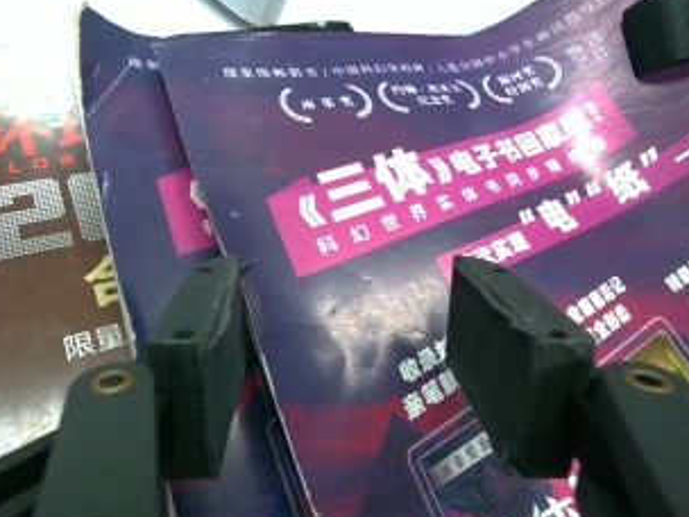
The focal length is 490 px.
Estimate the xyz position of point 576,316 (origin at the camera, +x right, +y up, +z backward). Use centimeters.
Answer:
(5.5, -1.4, -12.2)

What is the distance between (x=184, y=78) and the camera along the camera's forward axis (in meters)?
0.132

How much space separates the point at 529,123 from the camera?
172 mm

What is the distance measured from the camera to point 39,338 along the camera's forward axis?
0.338ft

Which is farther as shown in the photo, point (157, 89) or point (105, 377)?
point (157, 89)

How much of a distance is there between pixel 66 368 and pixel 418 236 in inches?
3.54

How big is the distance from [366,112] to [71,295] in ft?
0.321

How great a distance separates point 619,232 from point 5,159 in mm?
173

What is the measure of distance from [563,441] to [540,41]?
0.163m

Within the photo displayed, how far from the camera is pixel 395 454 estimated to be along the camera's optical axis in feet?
0.327

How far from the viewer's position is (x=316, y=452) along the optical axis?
9.4 centimetres

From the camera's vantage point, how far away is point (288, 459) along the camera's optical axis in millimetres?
97

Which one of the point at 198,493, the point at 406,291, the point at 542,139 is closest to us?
the point at 198,493

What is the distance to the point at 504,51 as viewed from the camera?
0.616ft

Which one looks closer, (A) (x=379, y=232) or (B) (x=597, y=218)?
(A) (x=379, y=232)

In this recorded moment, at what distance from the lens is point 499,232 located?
5.34 inches

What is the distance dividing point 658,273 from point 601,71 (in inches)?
3.17

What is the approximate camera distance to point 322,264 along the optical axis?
0.383 feet

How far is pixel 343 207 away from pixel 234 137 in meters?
0.034

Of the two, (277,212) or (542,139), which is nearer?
(277,212)

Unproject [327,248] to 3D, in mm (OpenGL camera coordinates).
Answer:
(-4, 2, -120)

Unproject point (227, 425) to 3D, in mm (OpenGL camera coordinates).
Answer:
(-19, -27, -77)

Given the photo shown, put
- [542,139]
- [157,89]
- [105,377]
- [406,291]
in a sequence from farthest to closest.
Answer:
[542,139] → [157,89] → [406,291] → [105,377]
